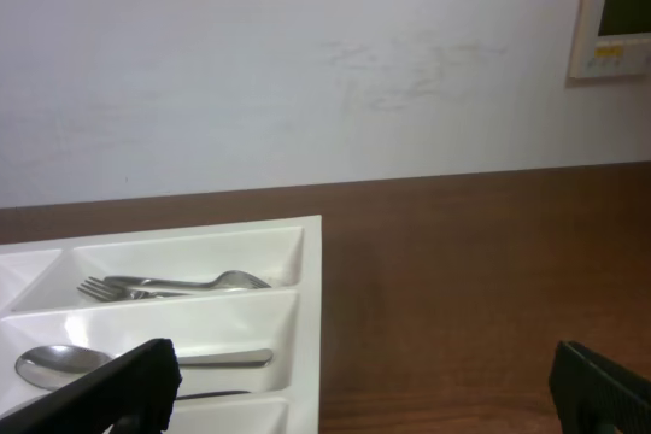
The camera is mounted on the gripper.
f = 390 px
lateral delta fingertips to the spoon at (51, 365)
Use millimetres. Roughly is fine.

243 mm left

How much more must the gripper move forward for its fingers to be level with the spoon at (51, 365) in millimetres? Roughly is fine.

154 mm

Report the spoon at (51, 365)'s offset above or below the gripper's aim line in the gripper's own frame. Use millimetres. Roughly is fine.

163 mm down

